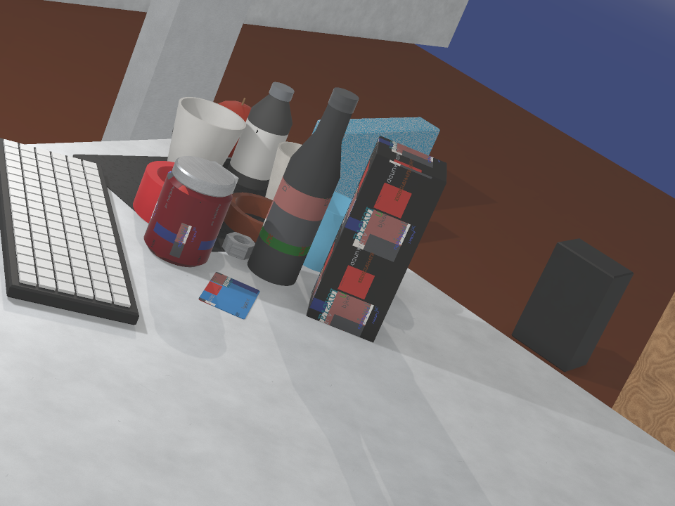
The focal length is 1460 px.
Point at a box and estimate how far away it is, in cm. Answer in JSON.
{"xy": [377, 239], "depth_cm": 158.3}
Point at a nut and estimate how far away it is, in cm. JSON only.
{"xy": [238, 245], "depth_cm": 168.3}
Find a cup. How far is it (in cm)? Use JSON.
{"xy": [204, 131], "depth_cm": 180.4}
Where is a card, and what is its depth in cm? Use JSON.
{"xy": [229, 295], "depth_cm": 159.2}
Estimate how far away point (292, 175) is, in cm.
162.6
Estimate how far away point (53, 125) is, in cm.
420.4
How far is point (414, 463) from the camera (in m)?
1.42
